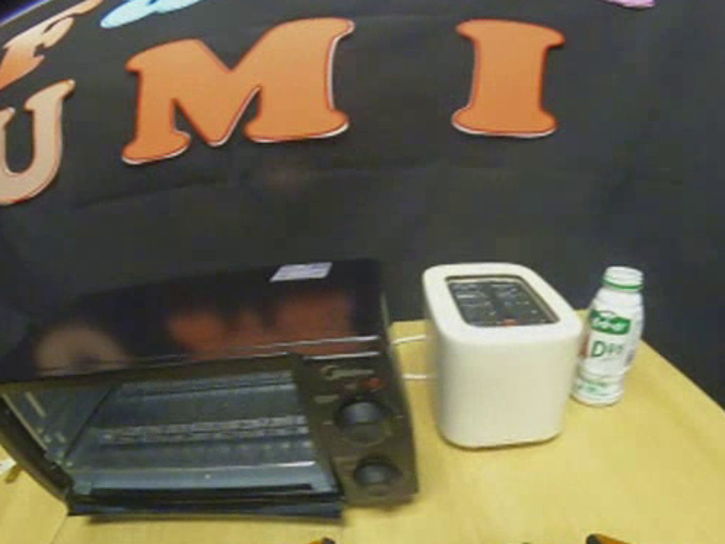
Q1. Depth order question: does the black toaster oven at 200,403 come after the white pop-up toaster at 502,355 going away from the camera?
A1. yes

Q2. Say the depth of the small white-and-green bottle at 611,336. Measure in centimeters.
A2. 42.1 centimeters

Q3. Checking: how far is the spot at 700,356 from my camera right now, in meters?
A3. 0.786 meters

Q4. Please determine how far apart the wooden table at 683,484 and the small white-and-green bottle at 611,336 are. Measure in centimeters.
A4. 18.5 centimeters

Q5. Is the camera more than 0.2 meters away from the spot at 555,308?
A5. yes

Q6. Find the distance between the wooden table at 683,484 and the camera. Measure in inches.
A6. 12.7 inches

